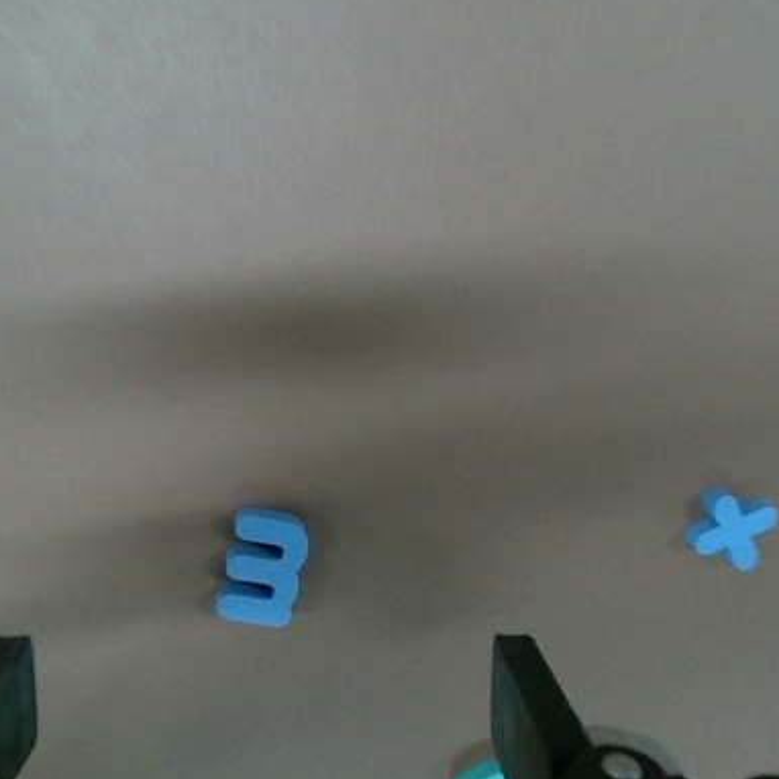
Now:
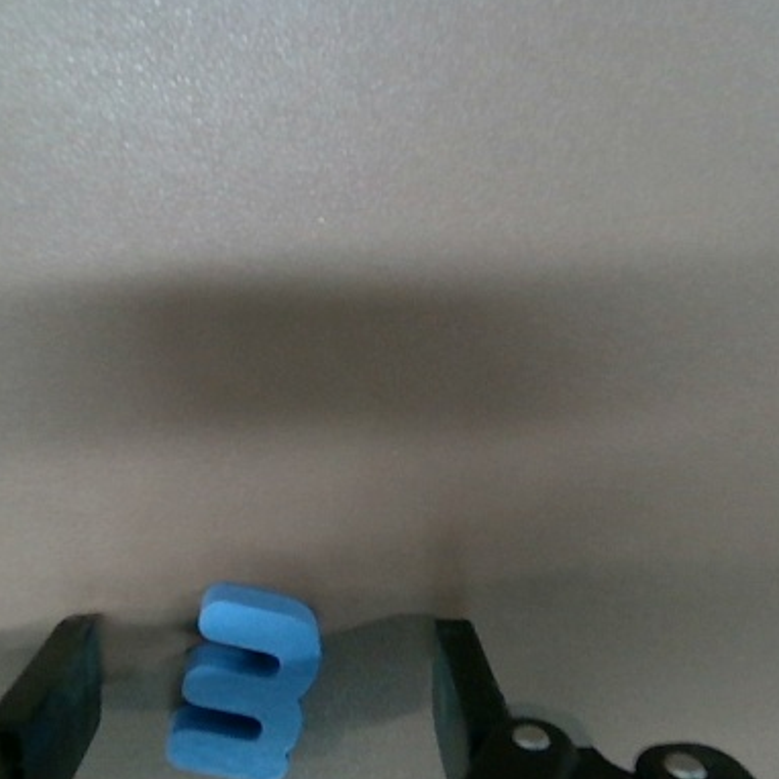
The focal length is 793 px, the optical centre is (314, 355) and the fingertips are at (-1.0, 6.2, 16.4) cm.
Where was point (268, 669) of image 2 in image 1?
[278, 555]
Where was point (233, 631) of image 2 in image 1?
[255, 533]
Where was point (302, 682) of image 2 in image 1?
[299, 561]
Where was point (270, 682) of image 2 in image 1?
[279, 563]
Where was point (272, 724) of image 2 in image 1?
[281, 589]
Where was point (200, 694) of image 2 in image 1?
[235, 570]
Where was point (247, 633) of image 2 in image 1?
[264, 534]
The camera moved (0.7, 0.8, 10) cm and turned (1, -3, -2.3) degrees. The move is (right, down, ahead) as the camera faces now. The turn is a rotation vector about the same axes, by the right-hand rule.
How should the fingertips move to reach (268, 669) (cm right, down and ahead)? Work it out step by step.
Match in image 1: (278, 555)
Lens distortion: small
Corrected for the turn = (278, 555) rotated by (-1, 3, 2.3) degrees = (311, 569)
Shift in y = 569 - 669 = -100 px
Pixels from centre = 569 - 355 = 214 px
Depth = (focal length * move down - pixels from centre * move ahead) / shift = (793 * 0.8 - 214 * 10) / (-100) = (634.4 - 2140) / (-100) = -1505.6 / (-100) = 15.1 cm
Right of the camera = (x - centre x) * depth / focal length = (268 - 314) * 15.1 / 793 = -0.9 cm
Down from the camera = (y - centre y) * depth / focal length = (669 - 355) * 15.1 / 793 = 6.0 cm
From the fingertips = (right, down, depth) - fingertips = (-0.9, 6.0, 15.1) - (-1.0, 6.2, 16.4) = (0.1, -0.2, -1.3) cm
Would closing now pinch that exact spot? yes
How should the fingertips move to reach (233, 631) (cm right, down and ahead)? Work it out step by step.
Match in image 1: (255, 533)
Lens distortion: small
Corrected for the turn = (255, 533) rotated by (-1, 3, 2.3) degrees = (289, 545)
Shift in y = 545 - 631 = -86 px
Pixels from centre = 545 - 355 = 190 px
Depth = (focal length * move down - pixels from centre * move ahead) / shift = (793 * 0.8 - 190 * 10) / (-86) = (634.4 - 1900) / (-86) = -1265.6 / (-86) = 14.7 cm
Right of the camera = (x - centre x) * depth / focal length = (233 - 314) * 14.7 / 793 = -1.5 cm
Down from the camera = (y - centre y) * depth / focal length = (631 - 355) * 14.7 / 793 = 5.1 cm
From the fingertips = (right, down, depth) - fingertips = (-1.5, 5.1, 14.7) - (-1.0, 6.2, 16.4) = (-0.5, -1.1, -1.7) cm
Would closing now pinch that exact spot? maybe
